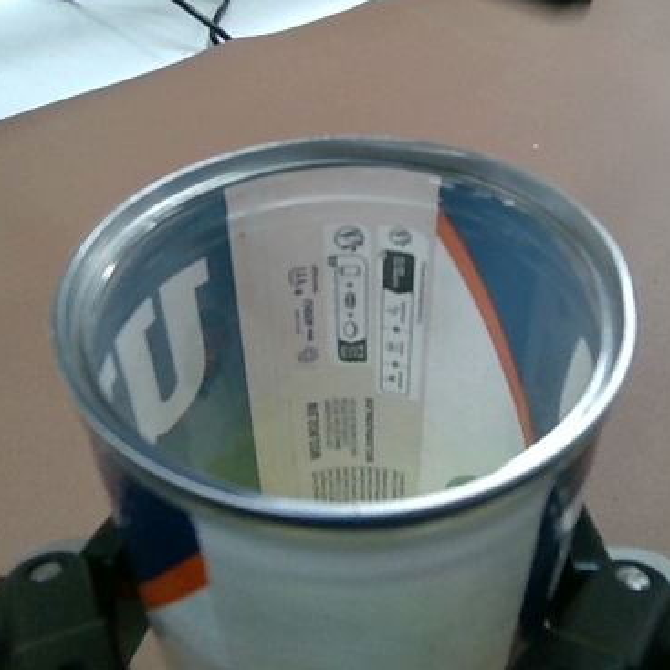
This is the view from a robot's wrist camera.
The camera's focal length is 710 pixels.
What's the camera's distance to the can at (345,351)? Roughly is fine. Say it as you would aloud.

Seven inches.

